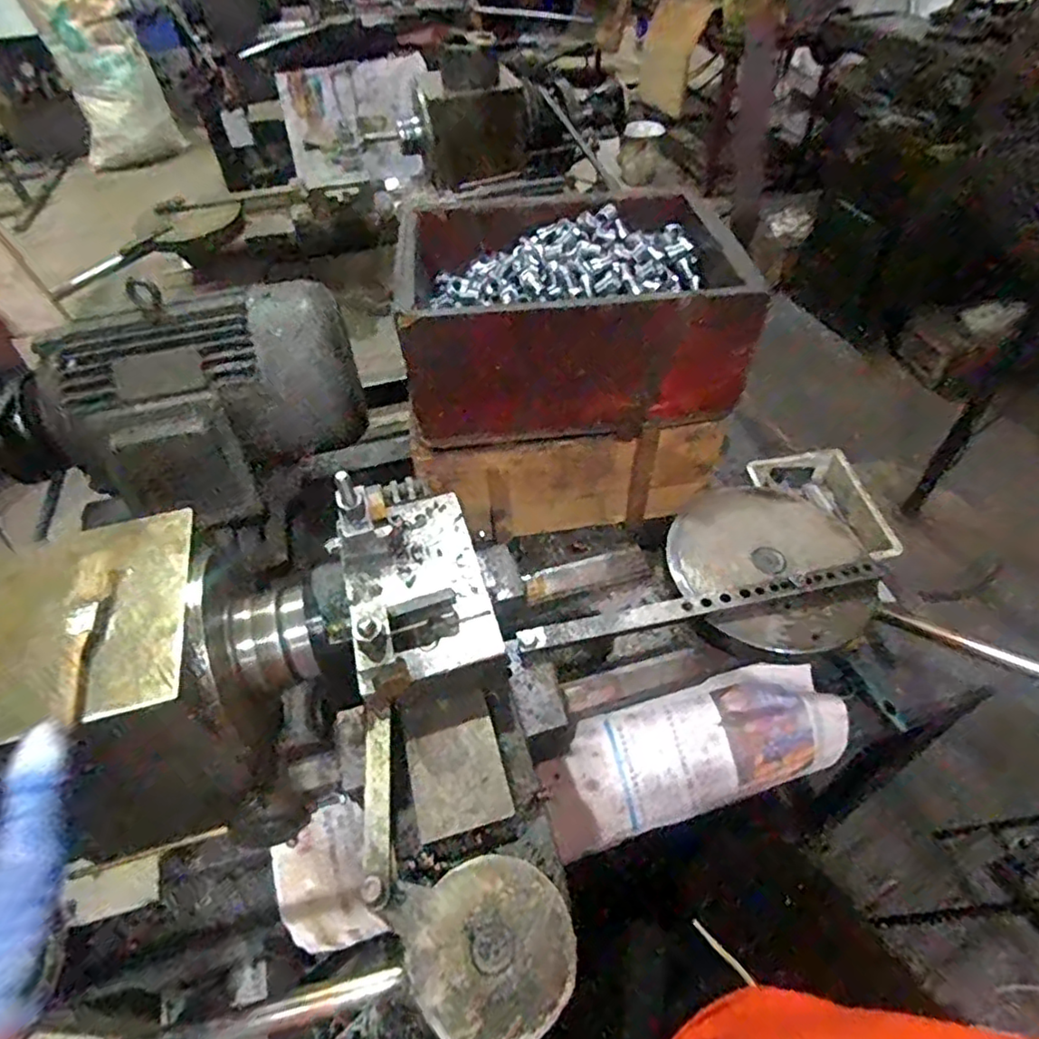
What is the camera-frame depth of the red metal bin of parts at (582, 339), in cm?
68.6
